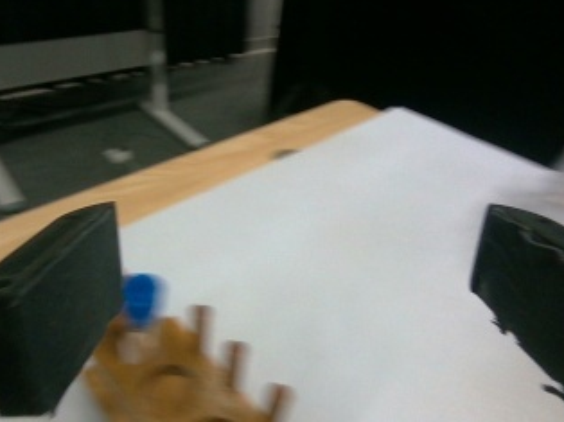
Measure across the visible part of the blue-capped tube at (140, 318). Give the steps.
Physical size: about 1.2 cm
Opposite edges: (125, 317), (155, 320)
Size in the image = sqrt((155 - 125)^2 + (320 - 317)^2) = 30 px
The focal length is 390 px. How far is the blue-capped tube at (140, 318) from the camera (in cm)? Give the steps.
Distance from the camera = focal length * physical size / size in the image = 390 * 1.2 / 30 = 15.6 cm
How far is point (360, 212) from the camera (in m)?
0.413
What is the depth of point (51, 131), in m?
1.681
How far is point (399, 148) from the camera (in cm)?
53.7
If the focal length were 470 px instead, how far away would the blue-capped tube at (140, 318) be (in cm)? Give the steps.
Distance from the camera = focal length * physical size / size in the image = 470 * 1.2 / 30 = 18.8 cm
